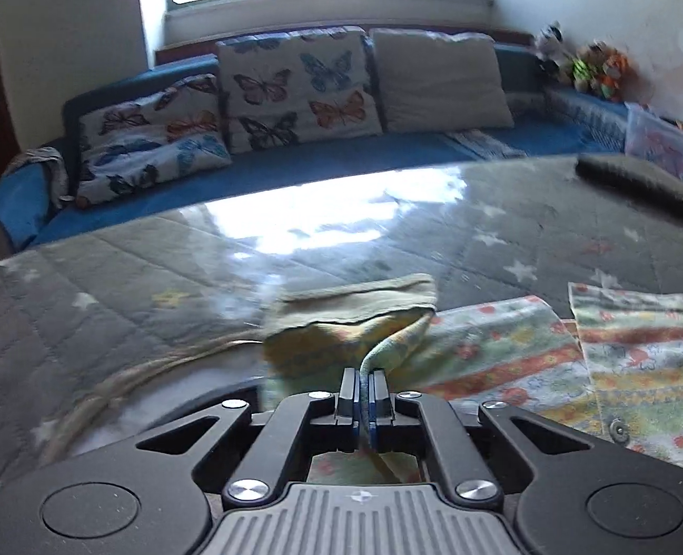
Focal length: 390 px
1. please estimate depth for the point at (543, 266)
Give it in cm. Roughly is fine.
approx. 27 centimetres
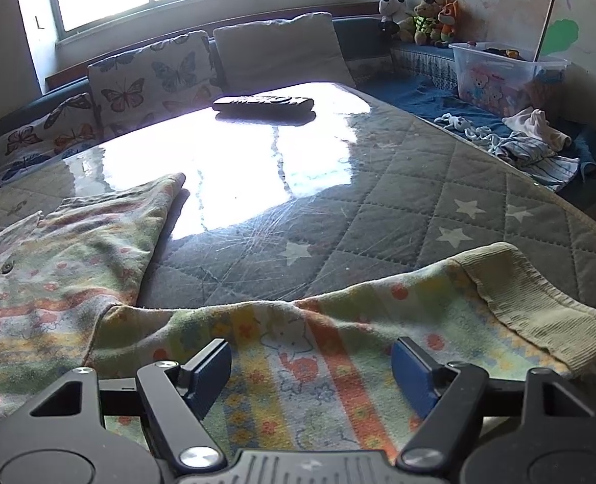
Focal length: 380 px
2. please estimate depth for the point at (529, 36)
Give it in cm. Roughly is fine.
approx. 116 centimetres
